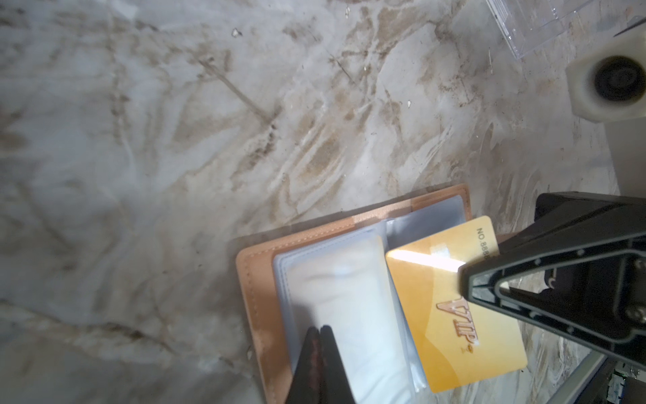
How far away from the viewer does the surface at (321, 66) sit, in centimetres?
11.1 cm
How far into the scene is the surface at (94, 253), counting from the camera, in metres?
0.072 m
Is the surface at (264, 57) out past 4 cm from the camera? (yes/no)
yes
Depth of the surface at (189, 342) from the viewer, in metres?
0.084 m
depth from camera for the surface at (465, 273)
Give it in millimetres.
118 mm
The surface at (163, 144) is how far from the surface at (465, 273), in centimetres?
14.7 cm
